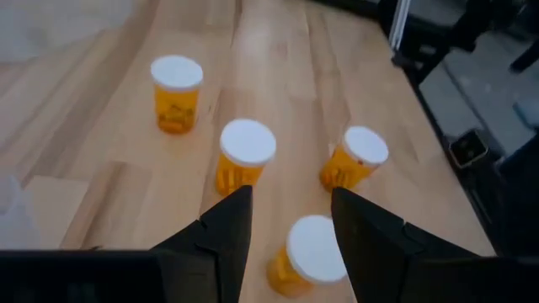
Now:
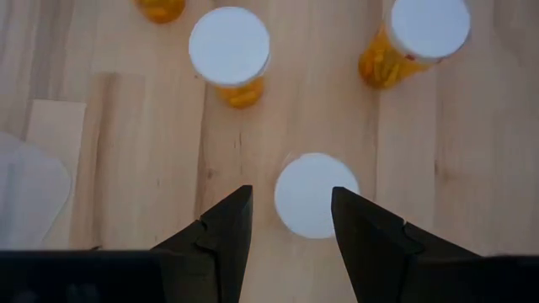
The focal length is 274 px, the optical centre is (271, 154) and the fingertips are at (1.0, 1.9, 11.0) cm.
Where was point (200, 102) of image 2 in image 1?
[200, 190]
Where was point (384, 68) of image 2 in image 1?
[339, 177]
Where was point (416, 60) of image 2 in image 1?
[363, 164]
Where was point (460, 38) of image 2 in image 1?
[385, 155]
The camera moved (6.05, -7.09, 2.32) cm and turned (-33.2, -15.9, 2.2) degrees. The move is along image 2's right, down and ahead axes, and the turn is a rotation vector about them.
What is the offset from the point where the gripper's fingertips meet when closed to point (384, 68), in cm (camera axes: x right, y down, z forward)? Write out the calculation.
In image 1: (339, 177)
Lens distortion: small
Corrected for the turn = (339, 177) rotated by (33.2, 15.9, -2.2) degrees = (446, -10)
Parallax in y = -10 − 68 = -78 px
Pixels from centre = -10 − 154 = -164 px
Depth = (focal length × move down − pixels from centre × move ahead) ÷ parallax = (274 × (-7.09) − (-164) × 2.32) ÷ (-78) = (-1942.66 − (-380.48)) ÷ (-78) = -1562.18 ÷ (-78) = 20.0 cm
Right of the camera = (x − centre x) × depth ÷ focal length = (384 − 271) × 20.0 ÷ 274 = 8.2 cm
Down from the camera = (y − centre y) × depth ÷ focal length = (68 − 154) × 20.0 ÷ 274 = -6.3 cm
From the fingertips = (right, down, depth) − fingertips = (8.2, -6.3, 20.0) − (1.0, 1.9, 11.0) = (7.2, -8.2, 9.0) cm
Is that point where the fingertips would close? no
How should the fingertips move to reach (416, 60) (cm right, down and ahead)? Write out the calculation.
In image 1: (363, 164)
Lens distortion: small
Corrected for the turn = (363, 164) rotated by (33.2, 15.9, -2.2) degrees = (487, -34)
Parallax in y = -34 − 60 = -94 px
Pixels from centre = -34 − 154 = -188 px
Depth = (focal length × move down − pixels from centre × move ahead) ÷ parallax = (274 × (-7.09) − (-188) × 2.32) ÷ (-94) = (-1942.66 − (-436.16)) ÷ (-94) = -1506.5 ÷ (-94) = 16.0 cm
Right of the camera ≈ 8.6 cm
Down from the camera ≈ -5.6 cm
From the fingertips = (right, down, depth) − fingertips = (8.6, -5.6, 16.0) − (1.0, 1.9, 11.0) = (7.6, -7.5, 5.0) cm
Is that point where the fingertips would close? no
